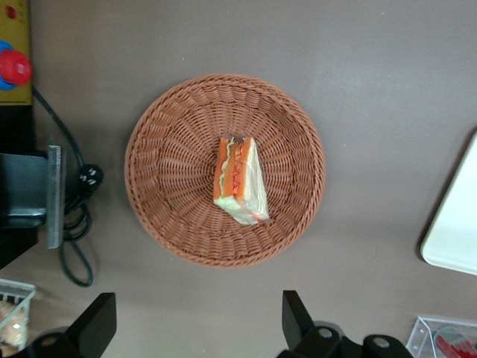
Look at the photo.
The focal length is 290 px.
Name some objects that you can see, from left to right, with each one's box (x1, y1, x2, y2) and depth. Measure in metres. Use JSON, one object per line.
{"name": "white plastic basket", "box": [0, 278, 36, 350], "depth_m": 0.506}
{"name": "brown wicker basket", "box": [124, 74, 325, 267], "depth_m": 0.452}
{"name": "sandwich", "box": [213, 137, 269, 224], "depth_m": 0.353}
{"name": "white tray", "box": [421, 133, 477, 274], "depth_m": 0.520}

